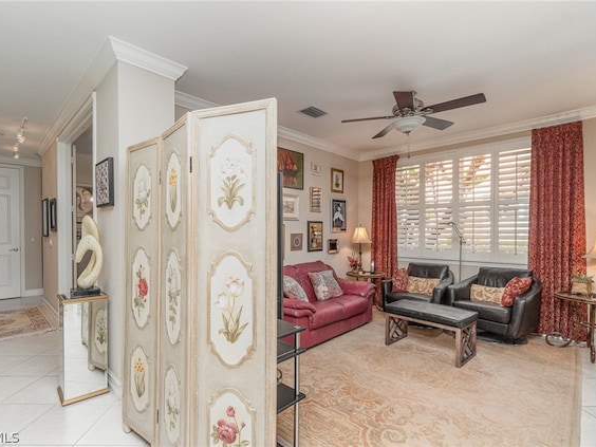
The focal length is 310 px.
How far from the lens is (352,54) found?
254 cm

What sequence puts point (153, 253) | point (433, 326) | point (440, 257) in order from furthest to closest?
point (440, 257) > point (433, 326) > point (153, 253)

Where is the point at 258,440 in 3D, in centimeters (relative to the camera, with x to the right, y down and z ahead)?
(-18, 96, 139)

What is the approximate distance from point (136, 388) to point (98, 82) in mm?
2458

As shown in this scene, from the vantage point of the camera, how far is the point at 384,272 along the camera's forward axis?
18.2 ft

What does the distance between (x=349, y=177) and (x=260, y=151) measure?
4.63 metres

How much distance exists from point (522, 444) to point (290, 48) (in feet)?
10.2

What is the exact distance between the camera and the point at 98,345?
2.44 meters

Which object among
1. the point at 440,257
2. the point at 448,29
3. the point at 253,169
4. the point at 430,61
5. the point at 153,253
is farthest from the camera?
the point at 440,257

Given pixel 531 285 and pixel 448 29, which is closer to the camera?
pixel 448 29

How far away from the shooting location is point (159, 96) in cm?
254

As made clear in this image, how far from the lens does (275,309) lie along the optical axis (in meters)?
1.37

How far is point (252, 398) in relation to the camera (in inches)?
55.1

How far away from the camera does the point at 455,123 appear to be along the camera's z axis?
430cm

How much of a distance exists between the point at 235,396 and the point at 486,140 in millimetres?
4829

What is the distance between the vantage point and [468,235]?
4.81 metres

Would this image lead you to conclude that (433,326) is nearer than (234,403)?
No

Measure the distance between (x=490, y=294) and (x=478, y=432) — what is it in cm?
240

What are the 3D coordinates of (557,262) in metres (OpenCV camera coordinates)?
(3.17, 0.48, 4.03)

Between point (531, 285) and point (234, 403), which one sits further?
point (531, 285)

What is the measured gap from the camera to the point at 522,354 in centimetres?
352

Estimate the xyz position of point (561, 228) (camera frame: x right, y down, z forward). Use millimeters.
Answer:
(3201, 65, 4011)

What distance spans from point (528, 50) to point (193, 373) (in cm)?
328
